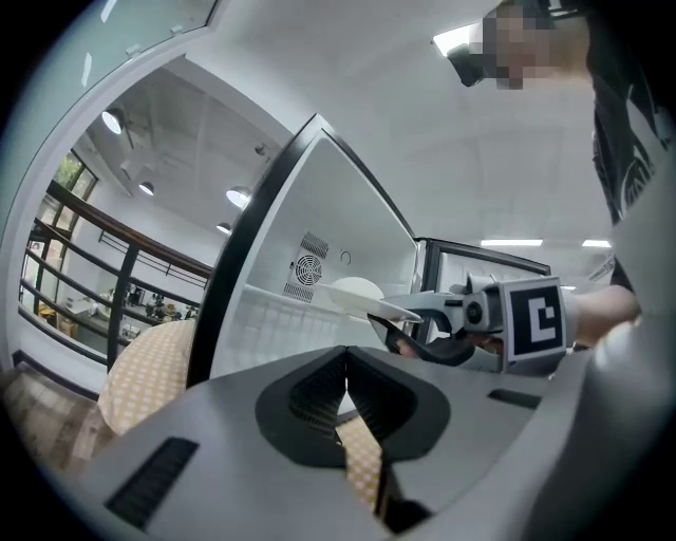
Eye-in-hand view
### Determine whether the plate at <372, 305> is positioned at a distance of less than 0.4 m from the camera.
Yep.

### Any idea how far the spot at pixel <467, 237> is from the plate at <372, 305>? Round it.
About 4.7 m.

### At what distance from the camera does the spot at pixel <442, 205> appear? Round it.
I'd say 2.9 m.

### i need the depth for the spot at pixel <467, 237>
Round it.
I'd say 3.5 m.

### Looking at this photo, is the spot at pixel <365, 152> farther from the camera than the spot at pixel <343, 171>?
Yep.

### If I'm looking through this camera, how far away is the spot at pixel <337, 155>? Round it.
The spot at pixel <337, 155> sits about 0.2 m away.

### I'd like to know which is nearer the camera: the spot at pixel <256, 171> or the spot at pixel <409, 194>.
That would be the spot at pixel <256, 171>.

